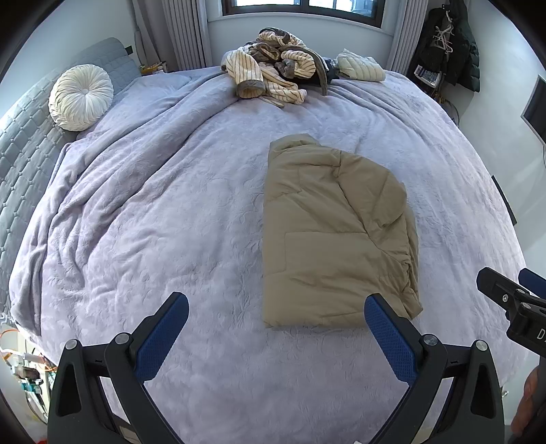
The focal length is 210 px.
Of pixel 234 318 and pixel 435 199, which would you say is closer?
pixel 234 318

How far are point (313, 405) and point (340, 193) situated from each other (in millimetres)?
377

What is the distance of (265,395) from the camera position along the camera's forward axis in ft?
0.913

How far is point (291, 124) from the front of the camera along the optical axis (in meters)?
0.650

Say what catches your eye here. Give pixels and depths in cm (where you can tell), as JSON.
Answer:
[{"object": "tan padded jacket", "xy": [336, 235], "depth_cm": 34.3}, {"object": "folded pale quilted garment", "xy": [361, 65], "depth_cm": 81.4}, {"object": "lilac bedspread", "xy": [163, 218], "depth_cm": 47.1}, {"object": "round white cushion", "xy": [80, 97]}]

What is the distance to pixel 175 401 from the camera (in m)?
0.262

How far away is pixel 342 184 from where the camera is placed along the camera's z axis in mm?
367

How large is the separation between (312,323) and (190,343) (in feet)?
0.736

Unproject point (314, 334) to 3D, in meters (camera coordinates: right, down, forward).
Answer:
(0.071, 0.177, 0.331)

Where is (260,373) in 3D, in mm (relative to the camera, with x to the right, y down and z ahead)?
(-22, 239, 301)

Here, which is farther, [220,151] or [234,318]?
[220,151]

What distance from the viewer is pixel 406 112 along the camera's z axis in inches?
28.80

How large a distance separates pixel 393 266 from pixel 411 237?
9.6 centimetres

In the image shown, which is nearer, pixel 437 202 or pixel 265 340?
pixel 265 340

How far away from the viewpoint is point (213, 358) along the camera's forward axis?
316 mm

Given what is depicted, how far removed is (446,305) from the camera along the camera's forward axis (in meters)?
0.341

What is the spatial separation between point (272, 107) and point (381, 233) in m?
0.649

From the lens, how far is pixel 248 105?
0.731 metres
